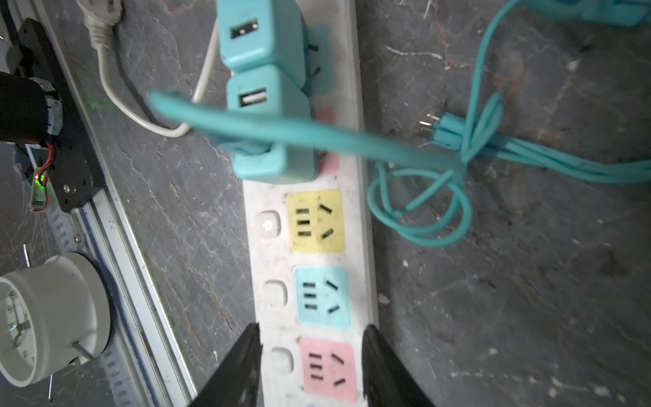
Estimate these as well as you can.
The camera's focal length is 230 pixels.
Once the picture is given a quarter turn to the right, is the yellow socket positioned lower or higher than the clock? Return JSON.

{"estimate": "lower"}

Keeping the yellow socket visible while masking the clock, from which side of the image should a card slide in: left or right? Return JSON.

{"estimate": "left"}

Rotate this image 180 degrees: would the white power strip then appear higher than the clock? Return JSON.

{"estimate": "no"}

Which of the clock or the yellow socket sits with a smaller gap to the image's upper border? Return JSON.

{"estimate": "the yellow socket"}

